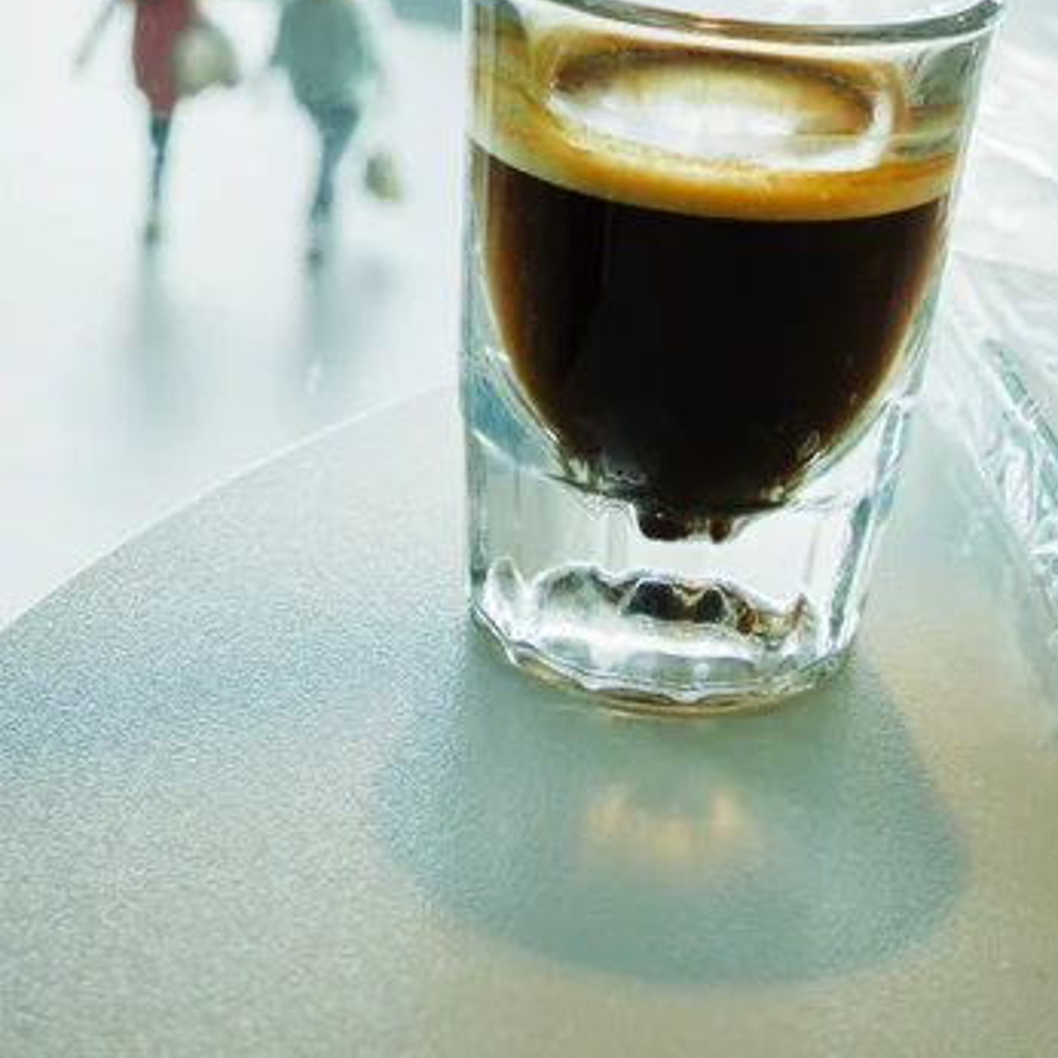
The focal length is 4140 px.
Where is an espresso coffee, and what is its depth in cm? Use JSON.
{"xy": [704, 267], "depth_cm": 43.5}
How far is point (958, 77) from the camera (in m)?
0.446
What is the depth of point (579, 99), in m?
0.441
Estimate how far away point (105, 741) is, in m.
0.428
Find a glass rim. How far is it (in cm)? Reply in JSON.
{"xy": [713, 22], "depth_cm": 42.9}
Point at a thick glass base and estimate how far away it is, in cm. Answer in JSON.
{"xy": [671, 588], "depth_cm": 45.0}
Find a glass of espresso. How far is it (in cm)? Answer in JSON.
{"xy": [695, 279], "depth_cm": 43.6}
